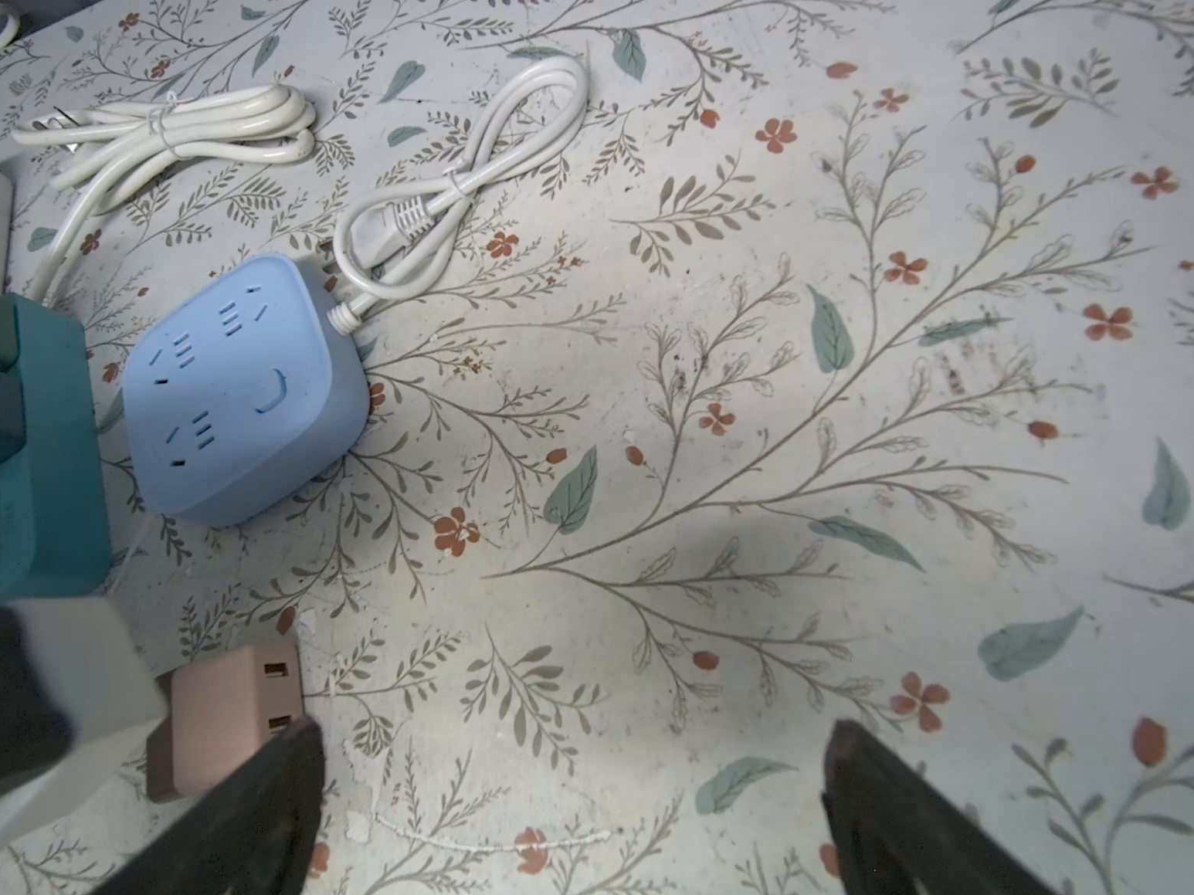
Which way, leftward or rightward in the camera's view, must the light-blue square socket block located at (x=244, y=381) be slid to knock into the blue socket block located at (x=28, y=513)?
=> leftward
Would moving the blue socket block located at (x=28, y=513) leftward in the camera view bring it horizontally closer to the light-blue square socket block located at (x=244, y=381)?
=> no
